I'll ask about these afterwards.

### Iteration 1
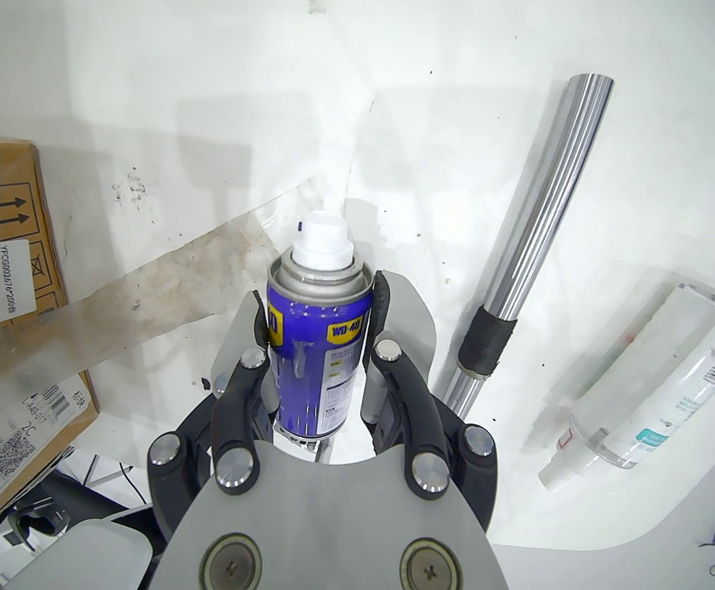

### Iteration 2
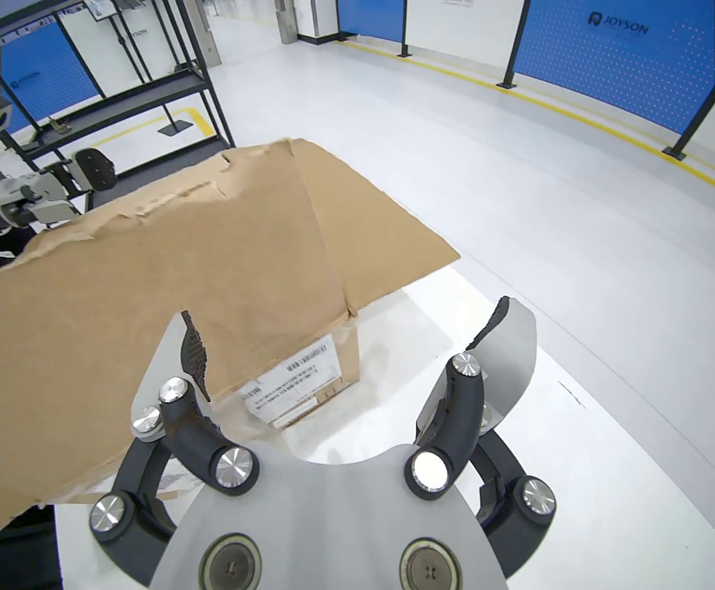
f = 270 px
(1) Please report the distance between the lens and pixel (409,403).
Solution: Roughly 11.8 inches from the viewpoint.
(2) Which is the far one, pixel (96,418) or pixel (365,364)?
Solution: Pixel (365,364) is further.
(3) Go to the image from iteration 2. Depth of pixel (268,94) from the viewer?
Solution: Around 104.0 inches.
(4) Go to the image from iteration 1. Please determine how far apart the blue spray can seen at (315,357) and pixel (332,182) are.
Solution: They're about 3.4 inches apart.
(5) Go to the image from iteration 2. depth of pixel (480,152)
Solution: About 67.8 inches from the camera.
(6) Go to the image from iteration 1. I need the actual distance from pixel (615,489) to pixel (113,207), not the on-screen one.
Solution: Close to 15.6 inches.
